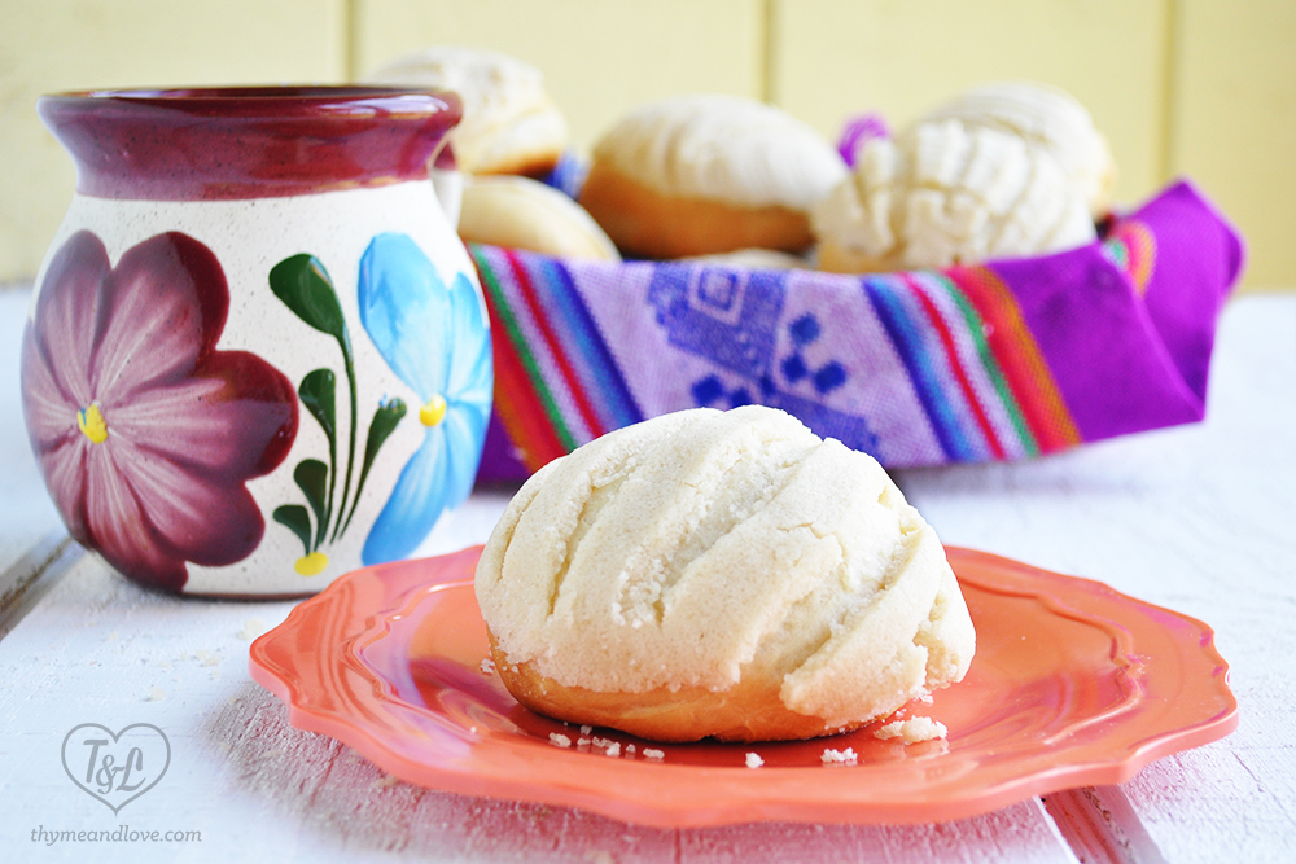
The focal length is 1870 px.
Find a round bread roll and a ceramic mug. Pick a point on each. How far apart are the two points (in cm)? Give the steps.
Round bread roll: pixel (721, 584), depth: about 33.7 cm
Ceramic mug: pixel (255, 336), depth: about 40.6 cm
Gap across the image: about 11.0 cm
Depth gap = 40.6 - 33.7 = 6.9 cm
Straight-line distance = sqrt(gap across the image^2 + depth gap^2) = sqrt(11.0^2 + 6.9^2) = 13.0 cm
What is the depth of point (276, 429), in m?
0.407
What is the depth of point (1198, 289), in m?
0.575
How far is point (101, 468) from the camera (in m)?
0.411
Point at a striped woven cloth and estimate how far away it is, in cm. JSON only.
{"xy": [870, 343], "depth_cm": 52.0}
